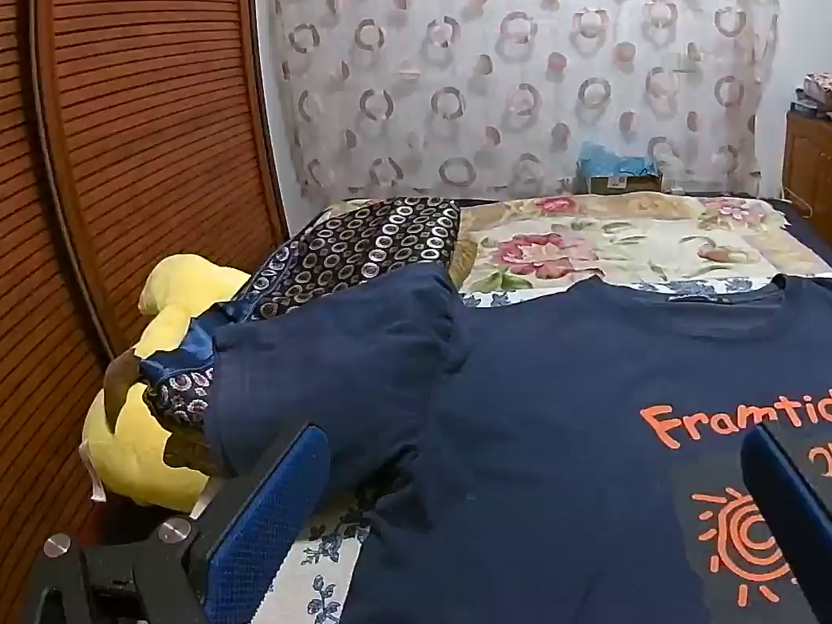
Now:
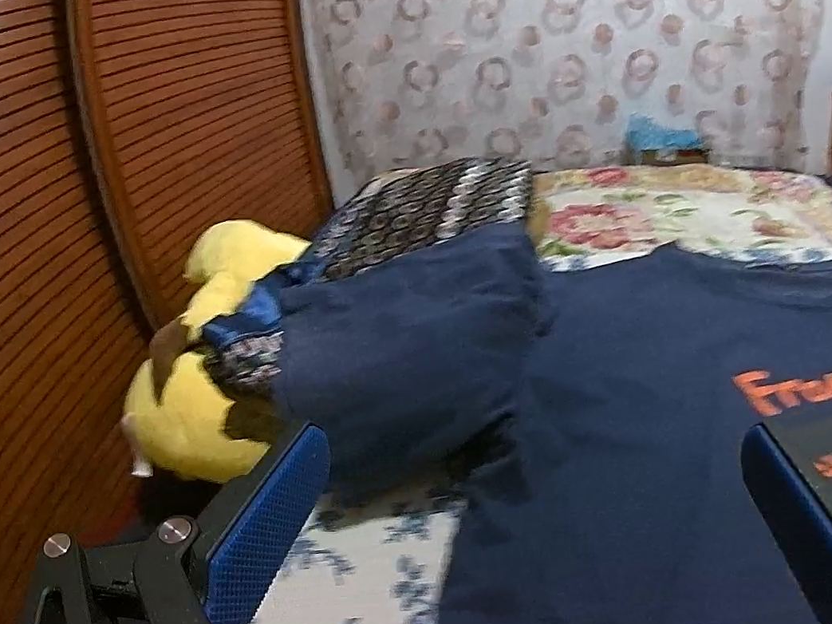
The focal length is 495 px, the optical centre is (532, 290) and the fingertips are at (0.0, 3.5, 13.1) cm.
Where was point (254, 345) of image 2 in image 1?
[188, 380]
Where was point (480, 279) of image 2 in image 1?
[394, 319]
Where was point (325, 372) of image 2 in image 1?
[252, 407]
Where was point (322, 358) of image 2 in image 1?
[250, 394]
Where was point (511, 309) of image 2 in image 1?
[422, 348]
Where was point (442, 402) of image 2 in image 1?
[352, 436]
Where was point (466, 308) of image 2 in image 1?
[379, 347]
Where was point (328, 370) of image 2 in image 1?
[254, 405]
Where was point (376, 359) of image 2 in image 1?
[298, 395]
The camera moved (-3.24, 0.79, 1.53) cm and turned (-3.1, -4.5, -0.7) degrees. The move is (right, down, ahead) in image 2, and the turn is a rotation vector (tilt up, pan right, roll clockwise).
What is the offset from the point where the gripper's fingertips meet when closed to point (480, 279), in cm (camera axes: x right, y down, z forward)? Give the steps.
Match in image 1: (394, 319)
Lens distortion: too large to triangulate
Depth by eye ≈ 30.4 cm
Right of the camera = (x - centre x) × depth / focal length = (480 - 532) × 30.4 / 495 = -3.2 cm
Down from the camera = (y - centre y) × depth / focal length = (279 - 290) × 30.4 / 495 = -0.7 cm
Offset = (right, down, depth) - fingertips = (-3.2, -0.7, 30.4) - (0.0, 3.5, 13.1) = (-3.2, -4.2, 17.3) cm
Would the fingertips close on that exact spot? no
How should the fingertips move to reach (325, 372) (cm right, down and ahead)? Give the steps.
Match in image 1: (252, 407)
Lens distortion: too large to triangulate
Depth by eye ≈ 23.9 cm
Right of the camera ≈ -10.8 cm
Down from the camera ≈ 4.3 cm
Offset = (right, down, depth) - fingertips = (-10.8, 4.3, 23.9) - (0.0, 3.5, 13.1) = (-10.8, 0.8, 10.8) cm
Would the fingertips close on that exact spot? no
